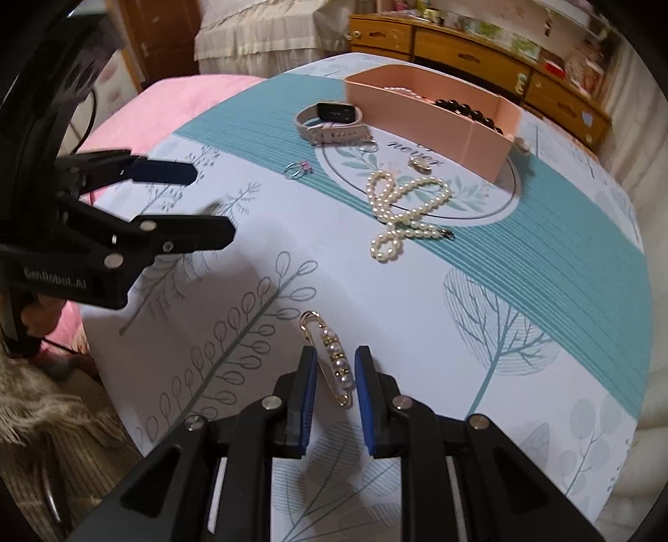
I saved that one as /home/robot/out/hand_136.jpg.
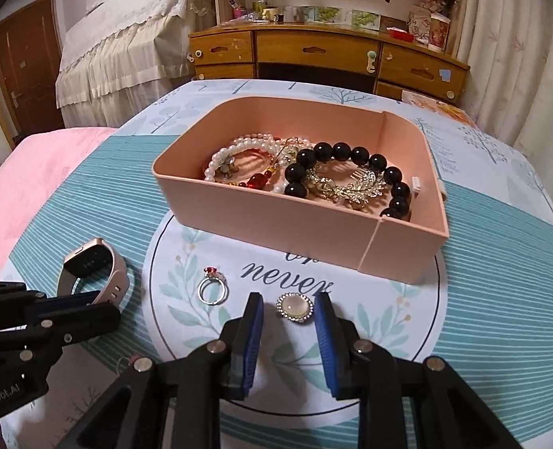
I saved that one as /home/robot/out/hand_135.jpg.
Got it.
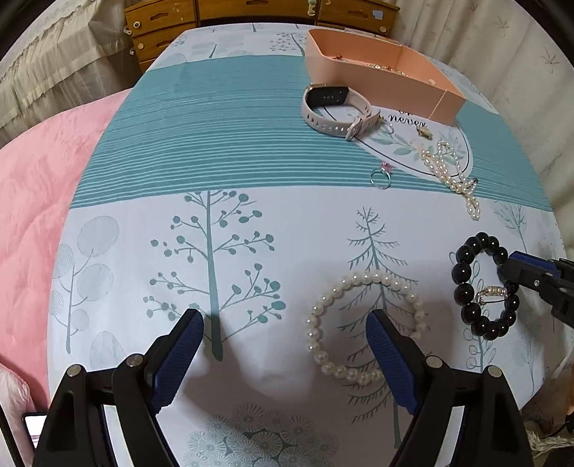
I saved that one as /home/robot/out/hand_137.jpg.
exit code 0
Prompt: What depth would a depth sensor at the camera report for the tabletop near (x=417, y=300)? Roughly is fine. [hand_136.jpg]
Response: 14 cm

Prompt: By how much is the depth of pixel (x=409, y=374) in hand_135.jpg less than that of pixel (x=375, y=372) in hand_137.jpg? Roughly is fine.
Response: 5 cm

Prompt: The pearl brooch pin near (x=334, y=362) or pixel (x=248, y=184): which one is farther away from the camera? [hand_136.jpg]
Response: pixel (x=248, y=184)

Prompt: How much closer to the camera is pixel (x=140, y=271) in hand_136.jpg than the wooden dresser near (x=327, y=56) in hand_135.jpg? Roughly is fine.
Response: 69 cm

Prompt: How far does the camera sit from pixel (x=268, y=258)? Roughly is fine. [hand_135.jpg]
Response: 15 cm

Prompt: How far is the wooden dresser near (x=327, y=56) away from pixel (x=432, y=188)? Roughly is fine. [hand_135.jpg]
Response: 90 cm

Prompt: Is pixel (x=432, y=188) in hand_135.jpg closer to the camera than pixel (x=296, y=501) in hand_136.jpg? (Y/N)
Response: N

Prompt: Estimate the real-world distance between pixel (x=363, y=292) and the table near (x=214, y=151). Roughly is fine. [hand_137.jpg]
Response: 15 cm

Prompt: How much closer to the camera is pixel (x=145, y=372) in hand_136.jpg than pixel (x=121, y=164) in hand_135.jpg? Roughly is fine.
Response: 10 cm

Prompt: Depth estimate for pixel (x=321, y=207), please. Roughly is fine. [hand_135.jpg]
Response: 11 cm

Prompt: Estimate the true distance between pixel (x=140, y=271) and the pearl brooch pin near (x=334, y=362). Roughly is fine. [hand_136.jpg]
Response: 10 cm

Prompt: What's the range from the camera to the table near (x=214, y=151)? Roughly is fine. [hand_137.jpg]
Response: 17 cm

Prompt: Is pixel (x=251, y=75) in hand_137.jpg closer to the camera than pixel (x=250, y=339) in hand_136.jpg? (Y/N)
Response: N

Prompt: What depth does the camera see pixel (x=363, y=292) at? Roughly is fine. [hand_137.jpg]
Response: 13 cm

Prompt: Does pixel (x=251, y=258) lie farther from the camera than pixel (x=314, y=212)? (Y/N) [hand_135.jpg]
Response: Y

